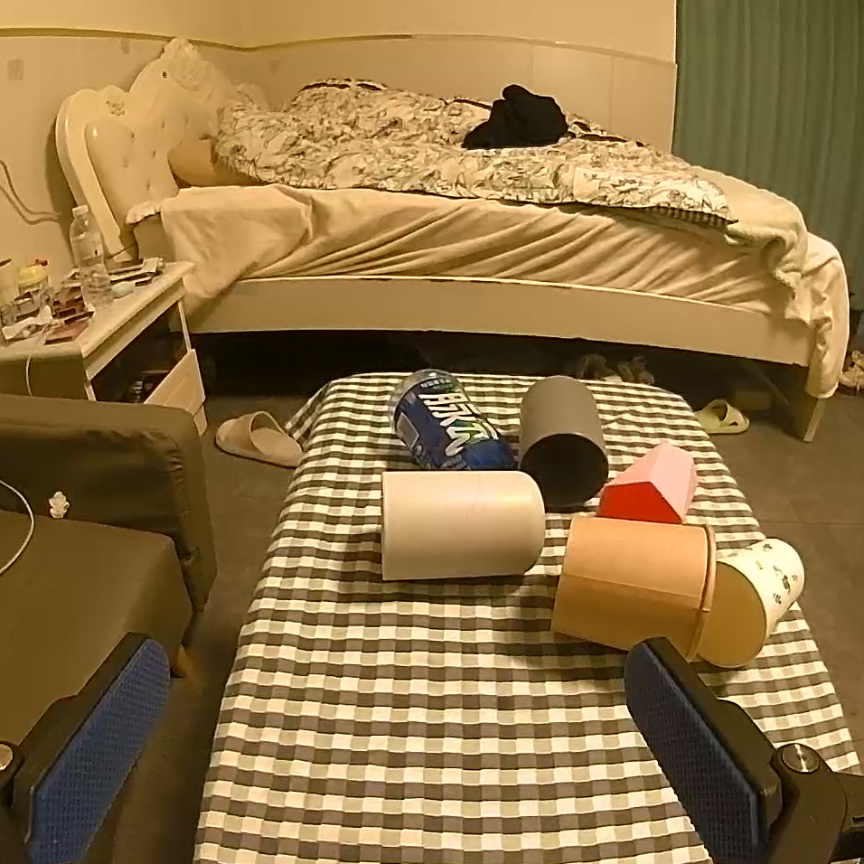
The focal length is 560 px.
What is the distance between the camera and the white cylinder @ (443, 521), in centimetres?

Depth: 33.4 cm.

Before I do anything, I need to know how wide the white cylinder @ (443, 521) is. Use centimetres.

Close to 6.6 cm.

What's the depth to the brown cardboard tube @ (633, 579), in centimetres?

Looks like 28.1 cm.

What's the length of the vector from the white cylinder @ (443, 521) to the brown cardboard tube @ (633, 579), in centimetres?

Estimated: 11.8 cm.

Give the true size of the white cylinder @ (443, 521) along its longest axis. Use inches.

That's around 4.0 in.

